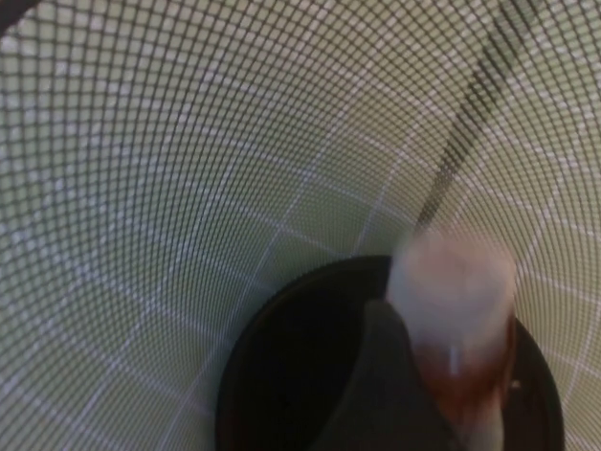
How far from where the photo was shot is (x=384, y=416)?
7.7 centimetres

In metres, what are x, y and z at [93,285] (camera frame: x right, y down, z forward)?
(-0.153, 0.045, 0.431)

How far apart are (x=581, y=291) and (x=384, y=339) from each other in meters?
0.360

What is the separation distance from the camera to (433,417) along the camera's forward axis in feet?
0.253

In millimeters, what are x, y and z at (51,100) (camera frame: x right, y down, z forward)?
(-203, -102, 479)

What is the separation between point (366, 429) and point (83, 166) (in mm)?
426

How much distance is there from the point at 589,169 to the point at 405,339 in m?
0.386

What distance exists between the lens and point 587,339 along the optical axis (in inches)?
15.70

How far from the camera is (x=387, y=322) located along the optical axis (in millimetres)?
107

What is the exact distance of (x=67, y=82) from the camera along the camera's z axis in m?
0.483

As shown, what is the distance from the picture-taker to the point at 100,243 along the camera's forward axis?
1.439 ft

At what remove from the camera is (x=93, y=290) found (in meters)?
0.430

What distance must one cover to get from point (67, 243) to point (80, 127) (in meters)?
0.096

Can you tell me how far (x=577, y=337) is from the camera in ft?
1.311

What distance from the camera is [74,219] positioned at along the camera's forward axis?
1.452ft

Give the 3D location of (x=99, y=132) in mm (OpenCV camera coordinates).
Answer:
(-160, -74, 467)
